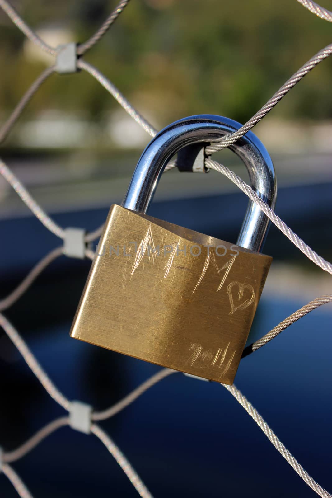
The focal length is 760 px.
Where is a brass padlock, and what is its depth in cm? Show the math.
Location: (178, 268)
Edges: (152, 362), (220, 117)
Span in pixels = sqrt((220 - 152)^2 + (362 - 117)^2) = 254 px
Real span ≈ 6.7 cm
Depth = focal length * real span / span in pixels = 760 * 6.7 / 254 = 20.0 cm
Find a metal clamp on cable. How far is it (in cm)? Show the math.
Location: (80, 417)
Edges: (77, 401), (84, 433)
Span in pixels = sqrt((84 - 77)^2 + (433 - 401)^2) = 33 px
Real span ≈ 1.2 cm
Depth = focal length * real span / span in pixels = 760 * 1.2 / 33 = 27.6 cm
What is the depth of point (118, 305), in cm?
19.8
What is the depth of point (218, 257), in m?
0.198
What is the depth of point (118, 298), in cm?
19.8
